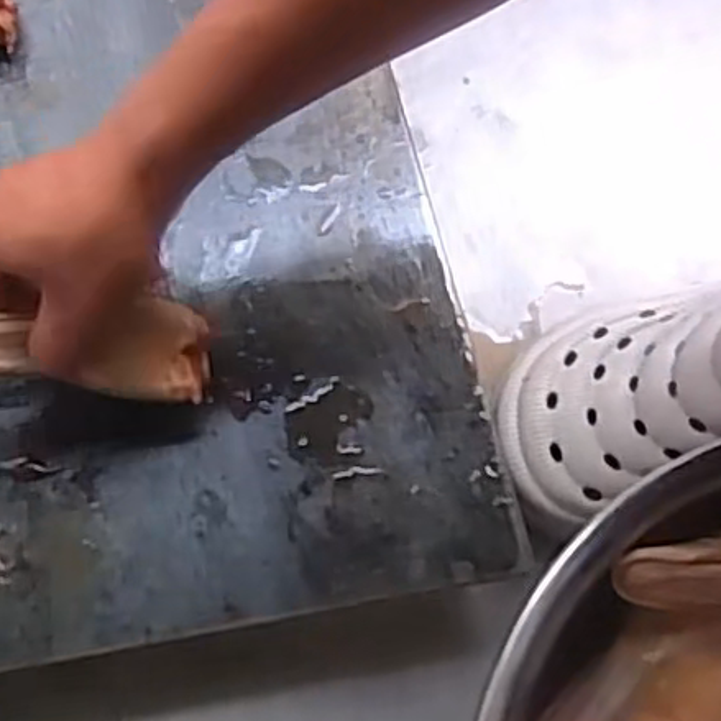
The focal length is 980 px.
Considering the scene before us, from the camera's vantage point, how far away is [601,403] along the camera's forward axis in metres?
0.493

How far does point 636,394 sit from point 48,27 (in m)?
0.381

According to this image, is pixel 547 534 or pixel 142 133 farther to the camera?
pixel 547 534

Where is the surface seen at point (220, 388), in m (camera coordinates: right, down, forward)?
(-0.068, 0.013, 0.478)

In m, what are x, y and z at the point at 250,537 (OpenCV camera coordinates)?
(-0.051, 0.079, 0.457)

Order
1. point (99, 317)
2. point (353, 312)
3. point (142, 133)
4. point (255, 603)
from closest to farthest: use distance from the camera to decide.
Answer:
point (142, 133)
point (99, 317)
point (255, 603)
point (353, 312)

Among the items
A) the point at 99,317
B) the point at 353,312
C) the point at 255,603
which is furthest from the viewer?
the point at 353,312

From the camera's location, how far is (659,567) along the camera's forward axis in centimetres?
42.5

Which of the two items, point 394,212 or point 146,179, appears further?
point 394,212

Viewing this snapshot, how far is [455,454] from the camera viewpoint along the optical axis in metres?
0.477

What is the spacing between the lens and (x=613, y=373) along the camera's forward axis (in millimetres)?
502

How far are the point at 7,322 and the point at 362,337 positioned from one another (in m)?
0.173

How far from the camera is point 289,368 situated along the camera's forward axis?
486 millimetres

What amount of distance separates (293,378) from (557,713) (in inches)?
7.19

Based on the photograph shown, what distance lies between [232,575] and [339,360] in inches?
4.44

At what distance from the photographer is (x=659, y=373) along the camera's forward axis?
496mm

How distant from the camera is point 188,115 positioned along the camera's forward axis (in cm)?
34.8

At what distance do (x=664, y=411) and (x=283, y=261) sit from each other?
19.5 centimetres

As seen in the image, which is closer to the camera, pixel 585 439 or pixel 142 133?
pixel 142 133

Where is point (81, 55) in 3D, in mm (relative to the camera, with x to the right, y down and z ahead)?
(-163, -178, 543)

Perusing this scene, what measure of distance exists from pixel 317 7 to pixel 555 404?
0.806 feet

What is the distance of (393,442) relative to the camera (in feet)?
1.569

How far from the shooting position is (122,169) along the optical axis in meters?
0.357
